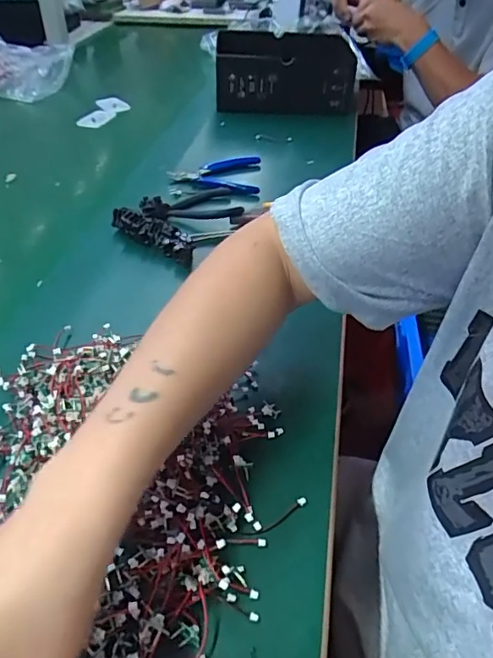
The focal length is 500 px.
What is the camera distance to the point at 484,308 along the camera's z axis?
0.922ft

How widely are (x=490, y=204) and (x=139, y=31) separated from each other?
145.6 centimetres

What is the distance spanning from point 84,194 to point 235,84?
35.8 cm

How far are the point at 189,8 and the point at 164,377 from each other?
61.25 inches

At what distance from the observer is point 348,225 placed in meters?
0.289

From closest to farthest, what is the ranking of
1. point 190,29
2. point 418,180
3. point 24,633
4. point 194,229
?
point 24,633
point 418,180
point 194,229
point 190,29

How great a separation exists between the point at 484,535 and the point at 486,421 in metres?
0.069

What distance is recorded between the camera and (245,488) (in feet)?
1.121

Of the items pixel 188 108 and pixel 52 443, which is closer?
pixel 52 443

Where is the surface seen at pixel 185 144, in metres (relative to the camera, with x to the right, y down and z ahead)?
(-0.121, -0.369, 1.002)

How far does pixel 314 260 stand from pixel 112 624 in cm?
23.6

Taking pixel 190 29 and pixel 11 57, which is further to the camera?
pixel 190 29

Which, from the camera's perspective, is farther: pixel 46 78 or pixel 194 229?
pixel 46 78

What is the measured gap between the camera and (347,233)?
0.955ft

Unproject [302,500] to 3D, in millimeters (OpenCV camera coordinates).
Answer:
(37, 114, 337)

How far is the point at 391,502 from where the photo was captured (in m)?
0.435

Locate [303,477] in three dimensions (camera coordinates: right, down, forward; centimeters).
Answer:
(3.9, 10.3, 35.2)

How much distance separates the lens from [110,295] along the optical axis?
544 mm

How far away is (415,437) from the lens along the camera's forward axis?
0.396m

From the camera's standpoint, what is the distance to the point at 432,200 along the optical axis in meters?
0.255

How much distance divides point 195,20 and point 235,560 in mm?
1591

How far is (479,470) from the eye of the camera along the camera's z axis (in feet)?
0.827

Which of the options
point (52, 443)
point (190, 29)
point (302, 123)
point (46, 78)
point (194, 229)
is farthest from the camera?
point (190, 29)
